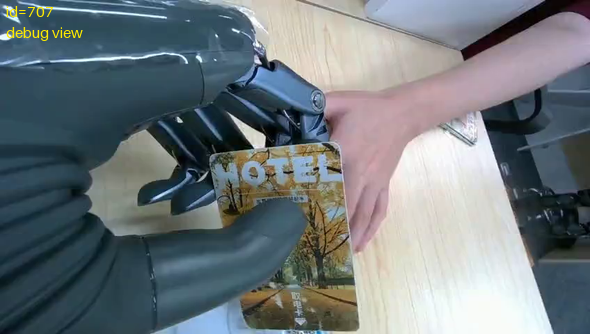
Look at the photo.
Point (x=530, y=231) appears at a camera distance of 170.5 cm.
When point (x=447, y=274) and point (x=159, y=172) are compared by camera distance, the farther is point (x=447, y=274).
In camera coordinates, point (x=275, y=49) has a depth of 23.0 cm.
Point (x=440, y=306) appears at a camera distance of 26.5 cm.
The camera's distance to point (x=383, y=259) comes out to 24.1 cm.
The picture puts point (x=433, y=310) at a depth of 25.8 cm.
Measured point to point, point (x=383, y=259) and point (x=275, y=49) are 18.7 cm apart.
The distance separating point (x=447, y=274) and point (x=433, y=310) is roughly 4.1 cm.
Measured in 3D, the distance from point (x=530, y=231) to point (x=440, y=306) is 189.6 cm.
